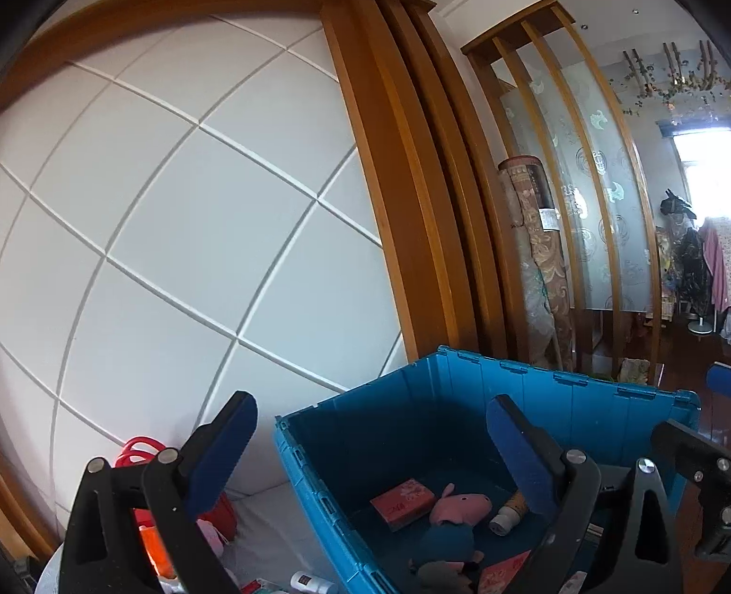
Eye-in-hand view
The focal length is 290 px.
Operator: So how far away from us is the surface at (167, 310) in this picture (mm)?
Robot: The surface at (167, 310) appears at a camera distance of 585 mm.
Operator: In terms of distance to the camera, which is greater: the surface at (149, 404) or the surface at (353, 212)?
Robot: Between the surface at (149, 404) and the surface at (353, 212), the greater distance from the camera belongs to the surface at (353, 212).
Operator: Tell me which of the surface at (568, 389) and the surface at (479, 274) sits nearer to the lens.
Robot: Of the surface at (568, 389) and the surface at (479, 274), nearest the camera position is the surface at (568, 389).
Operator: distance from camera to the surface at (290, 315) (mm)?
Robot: In camera coordinates, the surface at (290, 315) has a depth of 730 mm.
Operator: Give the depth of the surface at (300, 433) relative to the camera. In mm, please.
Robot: The surface at (300, 433) appears at a camera distance of 504 mm.
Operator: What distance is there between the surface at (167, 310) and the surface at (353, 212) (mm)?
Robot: The surface at (167, 310) and the surface at (353, 212) sit about 564 mm from each other.
